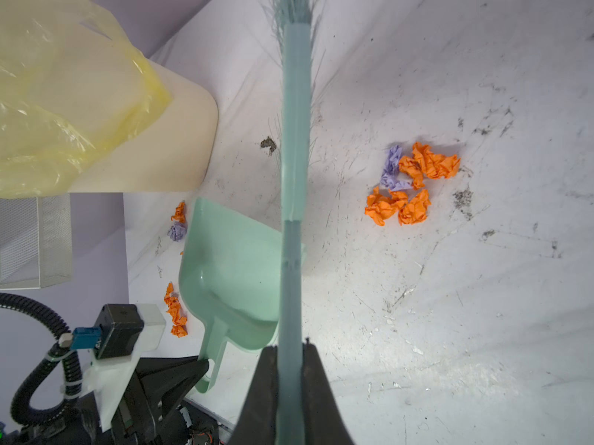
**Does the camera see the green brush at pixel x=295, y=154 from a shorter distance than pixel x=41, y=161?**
yes

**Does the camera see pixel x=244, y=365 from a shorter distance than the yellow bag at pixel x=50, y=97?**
no

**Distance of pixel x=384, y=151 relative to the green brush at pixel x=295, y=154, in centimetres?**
22.3 centimetres

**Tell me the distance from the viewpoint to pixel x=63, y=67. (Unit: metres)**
0.238 metres

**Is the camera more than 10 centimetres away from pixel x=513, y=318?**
yes

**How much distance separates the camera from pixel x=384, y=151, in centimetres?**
28.4 centimetres

